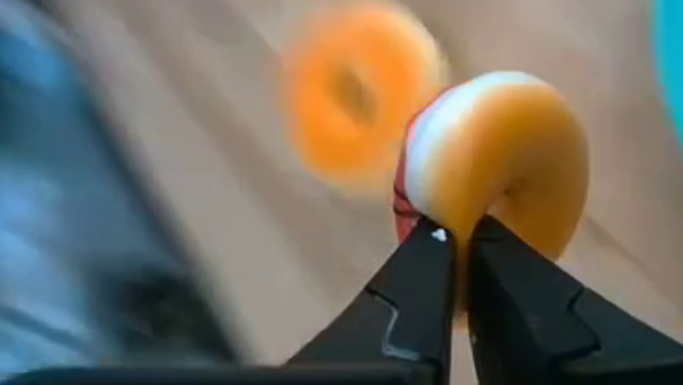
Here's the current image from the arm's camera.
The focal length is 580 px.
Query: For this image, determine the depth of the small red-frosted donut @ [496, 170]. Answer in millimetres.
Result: 95 millimetres
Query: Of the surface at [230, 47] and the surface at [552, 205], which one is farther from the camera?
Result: the surface at [230, 47]
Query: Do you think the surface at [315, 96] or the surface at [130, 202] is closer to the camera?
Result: the surface at [315, 96]
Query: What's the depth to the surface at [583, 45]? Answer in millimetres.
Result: 197 millimetres
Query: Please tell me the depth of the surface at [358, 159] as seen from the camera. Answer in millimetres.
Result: 244 millimetres
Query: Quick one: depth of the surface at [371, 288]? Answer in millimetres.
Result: 76 millimetres
